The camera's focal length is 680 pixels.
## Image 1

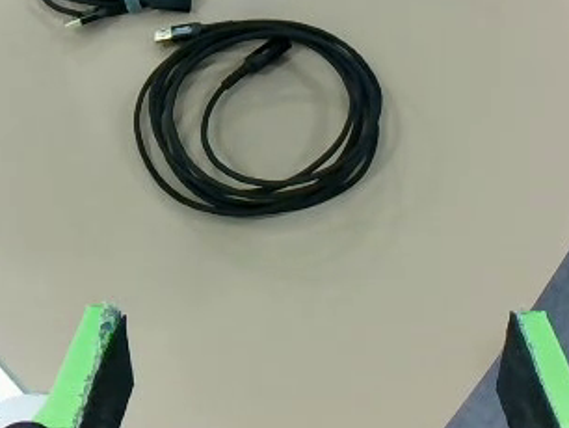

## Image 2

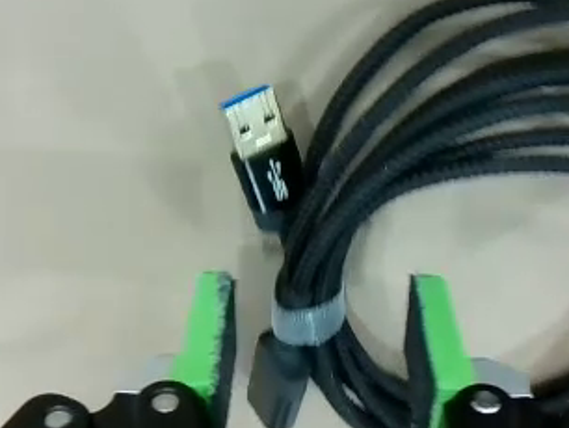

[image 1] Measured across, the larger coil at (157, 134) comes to 17.1 cm.
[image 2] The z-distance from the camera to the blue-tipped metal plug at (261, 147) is 14.9 cm.
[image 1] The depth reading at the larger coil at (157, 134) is 44.9 cm.
